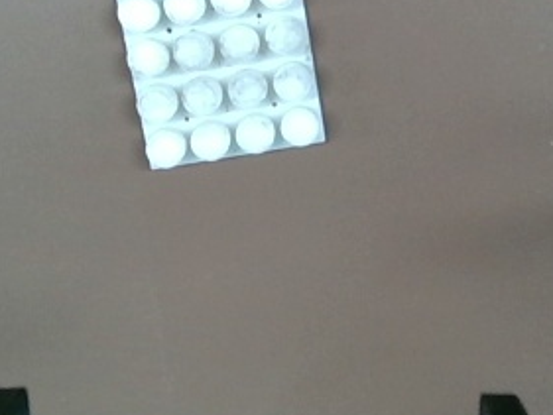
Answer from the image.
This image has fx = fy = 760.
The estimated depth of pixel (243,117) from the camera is 53.8cm.
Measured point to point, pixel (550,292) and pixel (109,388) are 34.4cm apart.
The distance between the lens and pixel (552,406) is 60.0cm.
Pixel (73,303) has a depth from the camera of 58.8cm.
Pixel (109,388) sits 60.6cm from the camera.
